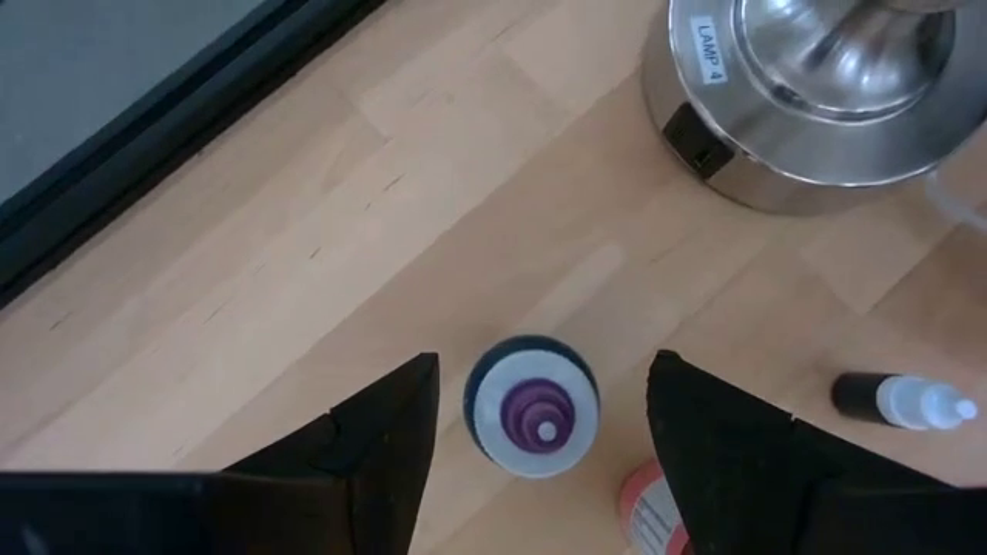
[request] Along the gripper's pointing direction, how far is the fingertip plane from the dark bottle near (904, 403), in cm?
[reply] Roughly 4.5 cm ahead of the tips.
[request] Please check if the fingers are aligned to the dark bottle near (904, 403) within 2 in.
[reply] No
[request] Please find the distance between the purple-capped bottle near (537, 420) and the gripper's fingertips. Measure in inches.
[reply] My estimate: 0.4 in.
